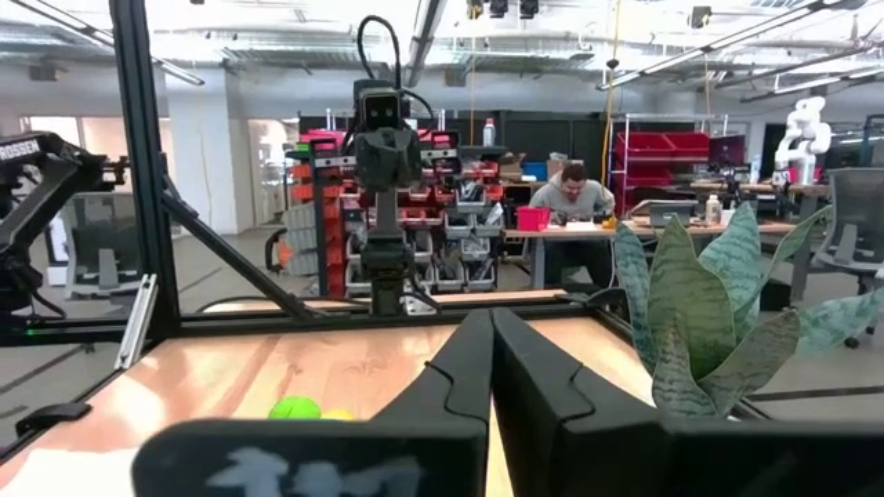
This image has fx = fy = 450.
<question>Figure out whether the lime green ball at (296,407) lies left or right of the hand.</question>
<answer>Confirmed: left.</answer>
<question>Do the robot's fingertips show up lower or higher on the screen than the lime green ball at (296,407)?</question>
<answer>The robot's fingertips are higher in the shot.</answer>
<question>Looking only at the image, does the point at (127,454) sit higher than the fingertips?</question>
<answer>No.</answer>
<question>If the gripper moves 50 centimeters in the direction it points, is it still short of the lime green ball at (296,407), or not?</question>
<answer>no</answer>
